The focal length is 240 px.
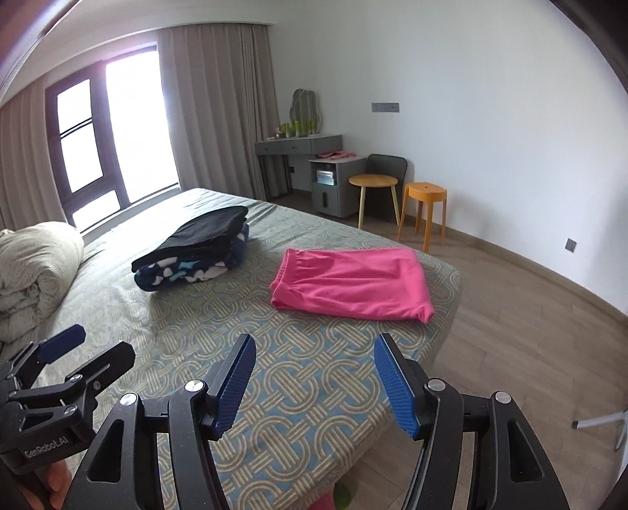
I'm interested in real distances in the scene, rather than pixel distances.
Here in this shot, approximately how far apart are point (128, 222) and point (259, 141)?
185.8 cm

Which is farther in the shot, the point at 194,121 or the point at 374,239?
the point at 194,121

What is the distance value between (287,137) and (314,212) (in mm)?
909

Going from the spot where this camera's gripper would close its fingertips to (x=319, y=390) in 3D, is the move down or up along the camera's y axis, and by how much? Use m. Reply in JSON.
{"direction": "down", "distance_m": 0.123}

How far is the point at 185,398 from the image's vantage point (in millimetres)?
67

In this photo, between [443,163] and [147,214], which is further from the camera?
[443,163]

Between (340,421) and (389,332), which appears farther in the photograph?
(389,332)

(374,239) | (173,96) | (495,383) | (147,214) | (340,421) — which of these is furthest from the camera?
(173,96)

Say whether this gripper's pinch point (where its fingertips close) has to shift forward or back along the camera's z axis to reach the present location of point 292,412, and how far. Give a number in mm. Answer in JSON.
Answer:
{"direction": "forward", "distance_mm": 152}

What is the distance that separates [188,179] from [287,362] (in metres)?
2.36

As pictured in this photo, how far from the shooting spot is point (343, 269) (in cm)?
49.0

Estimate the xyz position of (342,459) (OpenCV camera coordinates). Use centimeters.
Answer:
(3.5, 23.6, 24.0)

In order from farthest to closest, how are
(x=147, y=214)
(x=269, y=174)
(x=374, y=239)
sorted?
(x=269, y=174)
(x=147, y=214)
(x=374, y=239)

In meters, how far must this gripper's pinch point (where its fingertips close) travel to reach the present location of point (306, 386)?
0.22

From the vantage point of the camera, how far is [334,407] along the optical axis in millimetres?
284

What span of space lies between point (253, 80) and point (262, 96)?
0.815ft

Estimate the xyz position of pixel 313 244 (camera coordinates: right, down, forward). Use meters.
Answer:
(-0.004, -0.081, 0.643)

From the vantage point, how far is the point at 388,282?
0.45m

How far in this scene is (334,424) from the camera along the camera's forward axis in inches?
10.45

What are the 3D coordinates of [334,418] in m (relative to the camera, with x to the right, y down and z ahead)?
(0.025, 0.185, 0.272)

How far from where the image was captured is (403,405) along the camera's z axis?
0.252ft

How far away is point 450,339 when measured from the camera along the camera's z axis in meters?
1.01

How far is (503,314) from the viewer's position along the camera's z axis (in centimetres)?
106.6

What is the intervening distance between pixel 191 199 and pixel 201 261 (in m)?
0.99

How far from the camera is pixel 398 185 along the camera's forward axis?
1.93 metres

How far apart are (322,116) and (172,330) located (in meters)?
2.48

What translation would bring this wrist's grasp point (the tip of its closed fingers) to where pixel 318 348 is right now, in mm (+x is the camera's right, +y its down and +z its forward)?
(4, 79, 238)
